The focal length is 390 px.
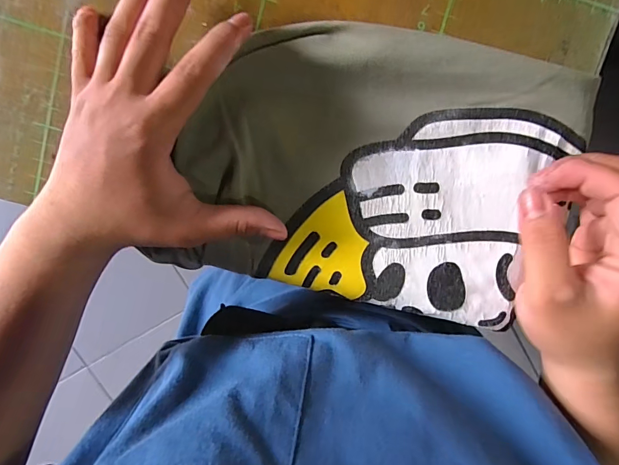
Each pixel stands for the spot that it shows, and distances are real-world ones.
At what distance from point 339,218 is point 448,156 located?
7.6 centimetres

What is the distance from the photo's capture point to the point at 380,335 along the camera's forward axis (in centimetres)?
23.7

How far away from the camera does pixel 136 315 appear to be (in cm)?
66.9

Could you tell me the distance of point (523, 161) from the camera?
0.736ft

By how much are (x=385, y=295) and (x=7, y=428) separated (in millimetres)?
216

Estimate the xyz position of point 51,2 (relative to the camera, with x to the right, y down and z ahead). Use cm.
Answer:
(-14.3, -12.7, 22.4)

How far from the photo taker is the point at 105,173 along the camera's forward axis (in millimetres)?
192

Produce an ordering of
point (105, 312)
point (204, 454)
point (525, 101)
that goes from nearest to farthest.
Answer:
point (204, 454) → point (525, 101) → point (105, 312)

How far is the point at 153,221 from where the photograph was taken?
0.203m

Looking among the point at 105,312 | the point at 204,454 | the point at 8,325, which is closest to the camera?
the point at 204,454

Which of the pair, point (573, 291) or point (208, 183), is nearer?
point (573, 291)

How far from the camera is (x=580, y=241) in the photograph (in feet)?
0.718

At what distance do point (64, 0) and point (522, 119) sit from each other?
269 mm

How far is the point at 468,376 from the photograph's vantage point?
217mm

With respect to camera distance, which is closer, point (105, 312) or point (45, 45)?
point (45, 45)

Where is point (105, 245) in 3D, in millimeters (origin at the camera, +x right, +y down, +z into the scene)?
(-106, 7, 210)

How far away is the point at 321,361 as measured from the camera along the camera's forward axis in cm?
20.8

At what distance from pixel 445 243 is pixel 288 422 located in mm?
137

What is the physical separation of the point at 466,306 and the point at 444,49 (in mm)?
154

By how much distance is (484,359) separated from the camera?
22.0 centimetres

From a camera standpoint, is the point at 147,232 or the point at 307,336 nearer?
the point at 147,232

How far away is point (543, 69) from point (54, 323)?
0.301m

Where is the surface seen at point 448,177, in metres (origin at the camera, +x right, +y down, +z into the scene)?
(0.085, -0.033, 0.231)
